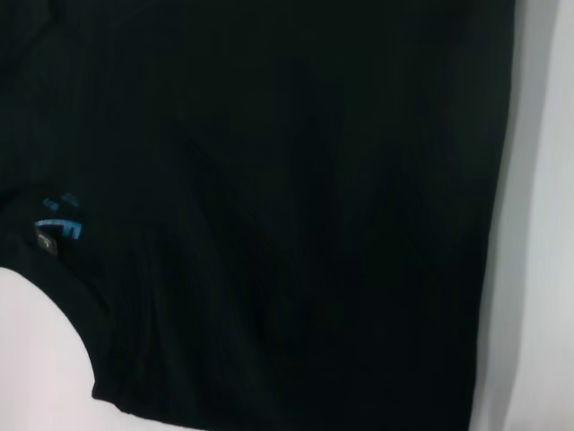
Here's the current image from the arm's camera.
Query: How much farther off is the shirt at [269, 180] than pixel [454, 76]?
Result: 41 millimetres.
Query: Pixel [131, 391] nearer to the lens than pixel [463, 334]? (Y/N)
Result: N.
Query: What's the camera's distance to pixel [186, 312]?
Result: 253 millimetres.
Query: what is distance between the shirt at [269, 180] and pixel [131, 391]
Result: 126 millimetres.
Query: Give the depth of pixel [330, 376] relative to the camera.
Result: 218 millimetres.
Query: Give me the range from the camera to pixel [245, 264].
Result: 242 millimetres.
Query: depth of pixel [283, 81]
Result: 235 millimetres.
Query: Quick check: how far is pixel [454, 76] from pixel [330, 376]?
Result: 124 millimetres.
